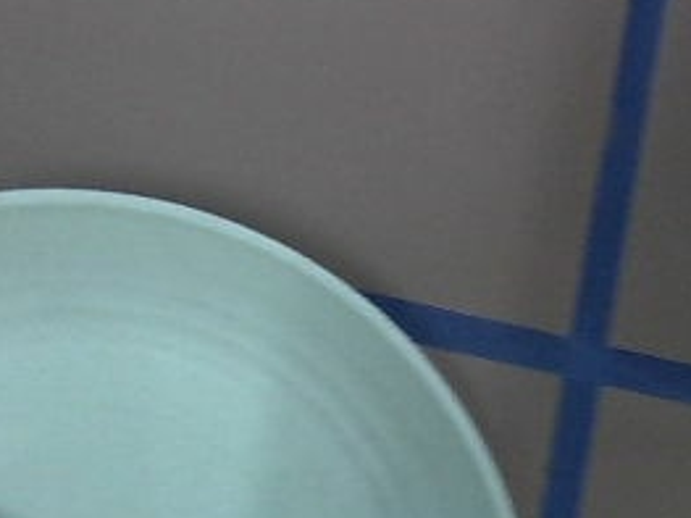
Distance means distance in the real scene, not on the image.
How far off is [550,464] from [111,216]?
0.393 feet

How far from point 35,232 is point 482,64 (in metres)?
0.12

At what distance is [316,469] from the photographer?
28.5 centimetres

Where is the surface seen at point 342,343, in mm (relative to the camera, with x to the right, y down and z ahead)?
(-1, 19, 277)

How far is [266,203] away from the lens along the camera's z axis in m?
0.30

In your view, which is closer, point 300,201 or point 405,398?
point 405,398

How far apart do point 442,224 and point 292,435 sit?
2.50 inches

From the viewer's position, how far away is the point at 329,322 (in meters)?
0.28

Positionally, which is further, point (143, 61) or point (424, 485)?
point (143, 61)

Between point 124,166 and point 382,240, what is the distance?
2.49 inches

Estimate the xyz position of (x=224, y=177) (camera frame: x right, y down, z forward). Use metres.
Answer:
(-0.029, -0.019, 0.297)

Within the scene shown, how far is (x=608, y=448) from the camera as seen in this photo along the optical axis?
297 mm

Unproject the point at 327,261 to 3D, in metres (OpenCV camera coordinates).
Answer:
(-0.004, 0.001, 0.297)

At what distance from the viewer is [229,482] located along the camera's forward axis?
284 mm

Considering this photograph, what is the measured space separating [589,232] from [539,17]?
55 millimetres

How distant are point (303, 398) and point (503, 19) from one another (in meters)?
0.11

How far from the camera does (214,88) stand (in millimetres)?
300

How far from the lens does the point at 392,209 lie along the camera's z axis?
0.985 ft

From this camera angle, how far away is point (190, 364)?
286 millimetres

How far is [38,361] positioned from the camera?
0.928 ft
